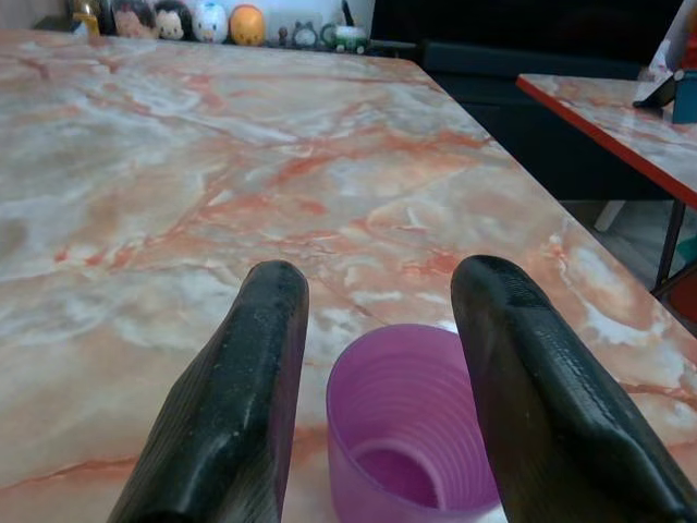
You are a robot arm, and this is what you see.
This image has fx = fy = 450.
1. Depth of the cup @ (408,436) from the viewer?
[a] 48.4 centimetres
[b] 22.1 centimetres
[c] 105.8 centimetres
b
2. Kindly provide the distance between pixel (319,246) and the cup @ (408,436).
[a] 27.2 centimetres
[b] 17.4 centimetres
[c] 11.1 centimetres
b
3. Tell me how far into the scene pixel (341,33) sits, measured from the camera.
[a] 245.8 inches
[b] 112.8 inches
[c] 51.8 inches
c
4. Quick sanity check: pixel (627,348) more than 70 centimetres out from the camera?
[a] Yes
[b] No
b
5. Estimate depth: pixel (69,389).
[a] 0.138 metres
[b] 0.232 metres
b
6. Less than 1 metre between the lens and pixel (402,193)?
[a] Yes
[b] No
a
